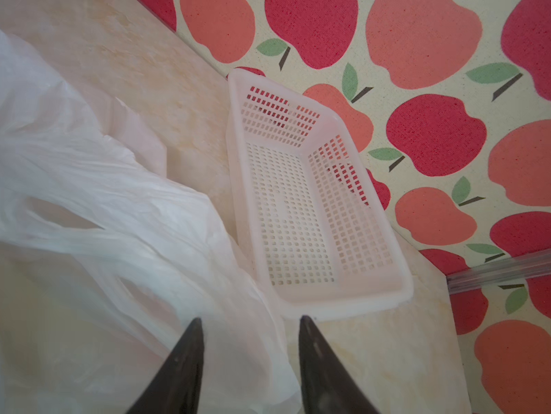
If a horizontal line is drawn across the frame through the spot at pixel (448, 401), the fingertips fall above it.
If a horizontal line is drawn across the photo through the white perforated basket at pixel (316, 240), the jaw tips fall below it.
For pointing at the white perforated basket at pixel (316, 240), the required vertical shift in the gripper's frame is down.
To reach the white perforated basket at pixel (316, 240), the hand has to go right.
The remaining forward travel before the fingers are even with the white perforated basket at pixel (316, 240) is 28 centimeters.
